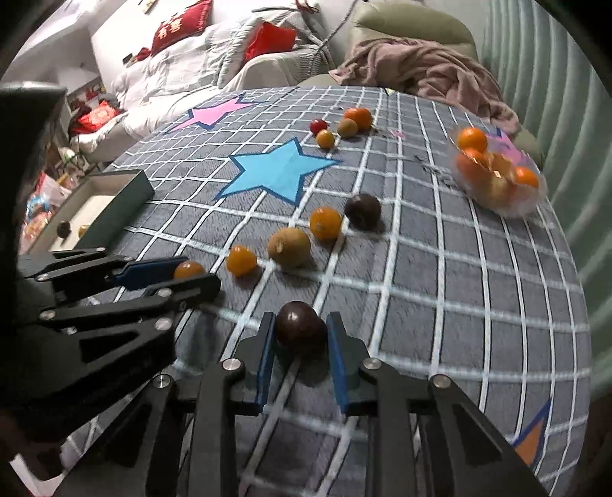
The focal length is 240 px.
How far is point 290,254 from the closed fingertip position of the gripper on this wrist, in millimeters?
43

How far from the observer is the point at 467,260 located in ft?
0.470

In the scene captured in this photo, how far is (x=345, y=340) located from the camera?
0.309ft

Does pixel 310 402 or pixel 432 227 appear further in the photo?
pixel 432 227

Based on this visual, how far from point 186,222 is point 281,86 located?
0.834 metres

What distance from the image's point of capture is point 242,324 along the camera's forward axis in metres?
0.133

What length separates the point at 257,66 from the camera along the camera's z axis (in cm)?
66.4

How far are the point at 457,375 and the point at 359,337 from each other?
2.56 inches

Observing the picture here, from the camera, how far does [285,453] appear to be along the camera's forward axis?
0.088 metres

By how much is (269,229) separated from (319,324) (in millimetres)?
91

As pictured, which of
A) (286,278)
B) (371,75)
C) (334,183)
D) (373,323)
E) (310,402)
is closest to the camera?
(310,402)

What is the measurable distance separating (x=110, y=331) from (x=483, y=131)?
54.6 centimetres

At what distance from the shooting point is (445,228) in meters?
0.163

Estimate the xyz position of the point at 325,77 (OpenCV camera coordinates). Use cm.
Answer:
(9.5, -69.6, 69.0)

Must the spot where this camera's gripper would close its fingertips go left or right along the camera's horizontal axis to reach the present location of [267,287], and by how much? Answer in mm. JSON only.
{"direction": "left", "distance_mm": 22}

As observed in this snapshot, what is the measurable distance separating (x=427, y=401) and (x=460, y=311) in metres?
0.088

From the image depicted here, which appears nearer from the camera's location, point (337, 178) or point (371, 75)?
point (337, 178)

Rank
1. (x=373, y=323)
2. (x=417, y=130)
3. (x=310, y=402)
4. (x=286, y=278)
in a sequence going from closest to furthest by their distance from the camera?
(x=310, y=402), (x=373, y=323), (x=286, y=278), (x=417, y=130)

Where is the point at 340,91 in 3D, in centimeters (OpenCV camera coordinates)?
(8.5, -36.3, 40.4)

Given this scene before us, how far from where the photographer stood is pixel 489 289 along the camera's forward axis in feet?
0.418

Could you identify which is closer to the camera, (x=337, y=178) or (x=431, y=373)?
(x=431, y=373)

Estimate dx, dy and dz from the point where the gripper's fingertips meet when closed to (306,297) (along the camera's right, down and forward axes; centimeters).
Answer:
(0.3, -1.5, 1.1)

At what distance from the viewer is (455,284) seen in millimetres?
134

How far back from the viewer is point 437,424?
0.160 ft

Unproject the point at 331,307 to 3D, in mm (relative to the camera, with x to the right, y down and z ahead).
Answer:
(18, 27, 135)

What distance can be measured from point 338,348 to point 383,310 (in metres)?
0.053

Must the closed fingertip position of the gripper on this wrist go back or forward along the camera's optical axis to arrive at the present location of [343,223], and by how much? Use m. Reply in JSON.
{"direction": "forward", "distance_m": 0.044}
